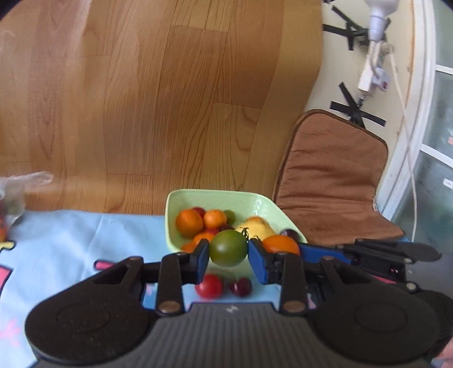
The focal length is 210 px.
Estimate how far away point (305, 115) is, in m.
0.367
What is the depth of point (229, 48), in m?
0.262
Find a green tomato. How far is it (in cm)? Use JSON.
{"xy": [228, 248], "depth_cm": 14.7}
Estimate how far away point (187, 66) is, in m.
0.265
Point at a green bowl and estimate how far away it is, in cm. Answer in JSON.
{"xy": [198, 199], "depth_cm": 34.0}
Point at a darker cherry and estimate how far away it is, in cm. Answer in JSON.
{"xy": [241, 286], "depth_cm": 20.9}
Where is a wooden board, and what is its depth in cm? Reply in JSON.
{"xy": [141, 99], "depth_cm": 27.6}
